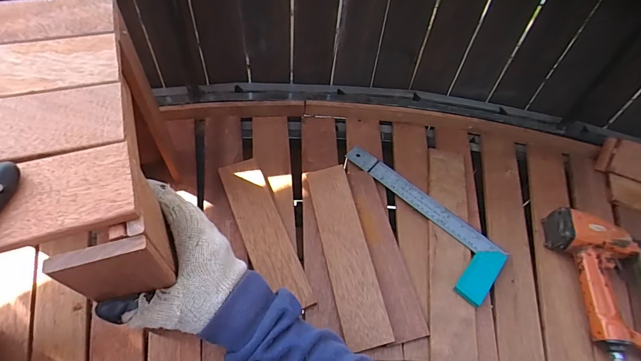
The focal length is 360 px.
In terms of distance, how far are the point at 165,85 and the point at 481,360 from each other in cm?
66.9

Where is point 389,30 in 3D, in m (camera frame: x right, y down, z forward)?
(0.121, -0.262, 0.625)

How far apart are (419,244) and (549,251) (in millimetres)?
221

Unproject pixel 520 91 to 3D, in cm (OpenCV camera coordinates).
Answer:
(39.8, -17.7, 71.2)

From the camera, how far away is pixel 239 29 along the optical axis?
0.60m

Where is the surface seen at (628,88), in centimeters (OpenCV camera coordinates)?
(58.1, -17.4, 67.6)

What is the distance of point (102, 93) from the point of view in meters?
0.30

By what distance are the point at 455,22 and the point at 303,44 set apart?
266 mm

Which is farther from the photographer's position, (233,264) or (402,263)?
(402,263)

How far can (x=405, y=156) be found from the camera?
66.8 cm

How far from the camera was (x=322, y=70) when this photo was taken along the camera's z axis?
2.235 feet

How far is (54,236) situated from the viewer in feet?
0.79

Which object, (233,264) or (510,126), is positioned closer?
(233,264)

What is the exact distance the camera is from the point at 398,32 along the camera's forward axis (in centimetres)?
62.8

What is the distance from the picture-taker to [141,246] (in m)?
0.25

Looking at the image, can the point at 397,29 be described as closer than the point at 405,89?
Yes

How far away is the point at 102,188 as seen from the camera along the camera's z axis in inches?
10.10

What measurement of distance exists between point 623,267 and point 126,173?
2.425ft

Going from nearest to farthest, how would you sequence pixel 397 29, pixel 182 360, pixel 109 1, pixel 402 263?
pixel 109 1
pixel 182 360
pixel 402 263
pixel 397 29

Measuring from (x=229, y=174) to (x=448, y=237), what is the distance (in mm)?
367

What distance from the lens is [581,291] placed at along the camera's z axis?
54.6 centimetres

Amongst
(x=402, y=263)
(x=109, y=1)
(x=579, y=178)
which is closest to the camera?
(x=109, y=1)

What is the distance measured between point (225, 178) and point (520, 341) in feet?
1.64
